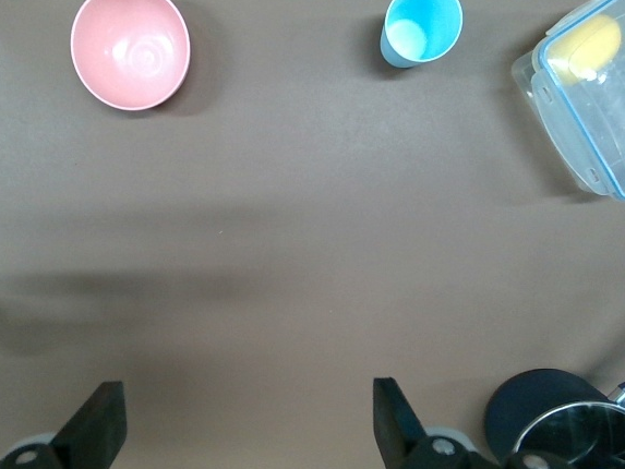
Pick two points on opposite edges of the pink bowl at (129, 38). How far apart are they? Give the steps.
Physical size ≈ 13.1 cm
Edges: (71, 45), (189, 45)
Apparent size = 189 - 71 = 118 px
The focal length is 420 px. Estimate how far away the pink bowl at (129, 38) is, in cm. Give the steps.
Depth = focal length * physical size / apparent size = 420 * 13.1 / 118 = 46.6 cm
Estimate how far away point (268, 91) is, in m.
0.51
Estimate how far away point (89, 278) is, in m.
0.56
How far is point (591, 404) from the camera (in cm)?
46.9
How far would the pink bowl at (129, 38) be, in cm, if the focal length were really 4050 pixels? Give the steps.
Depth = focal length * physical size / apparent size = 4050 * 13.1 / 118 = 449.6 cm
